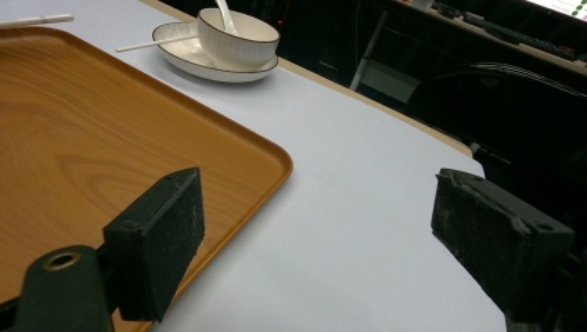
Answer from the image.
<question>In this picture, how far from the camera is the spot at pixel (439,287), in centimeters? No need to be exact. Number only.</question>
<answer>25</answer>
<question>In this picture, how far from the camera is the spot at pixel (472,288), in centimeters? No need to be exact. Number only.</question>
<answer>26</answer>
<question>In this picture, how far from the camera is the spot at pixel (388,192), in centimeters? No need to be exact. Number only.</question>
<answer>33</answer>
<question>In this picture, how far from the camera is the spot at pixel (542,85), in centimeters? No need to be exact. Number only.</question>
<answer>62</answer>
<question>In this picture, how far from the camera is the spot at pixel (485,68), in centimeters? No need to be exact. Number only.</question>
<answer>64</answer>
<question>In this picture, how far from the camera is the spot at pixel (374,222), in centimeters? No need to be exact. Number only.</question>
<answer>29</answer>
